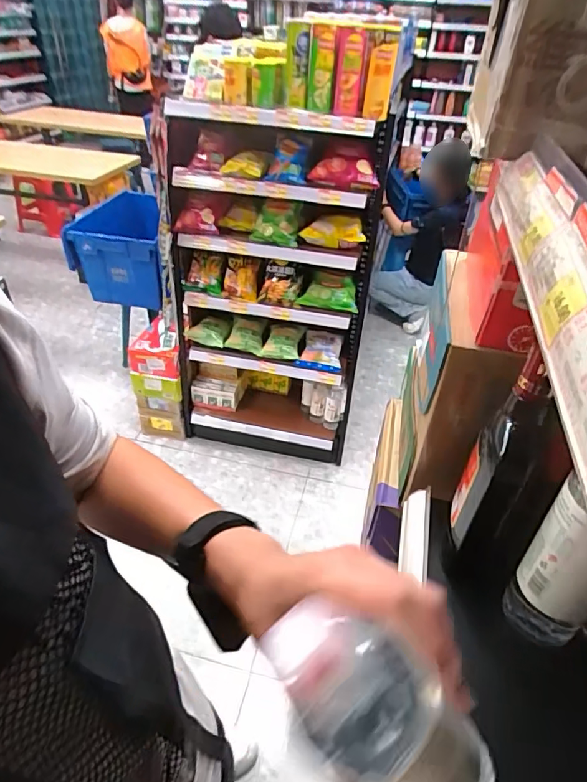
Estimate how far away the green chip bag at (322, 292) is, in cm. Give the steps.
Endpoints: (295, 301), (357, 310)
Real span ≈ 22.4 cm
Span in the image = √((357 - 295)² + (310 - 301)²) = 63 px
Focal length ≈ 490 px
Depth = focal length × real span / span in the image = 490 × 22.4 / 63 = 174.2 cm
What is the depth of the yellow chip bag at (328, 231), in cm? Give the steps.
Endpoints: (298, 236), (365, 236)
Real span ≈ 22.1 cm
Span in the image = 365 - 298 = 67 px
Depth = focal length × real span / span in the image = 490 × 22.1 / 67 = 161.6 cm
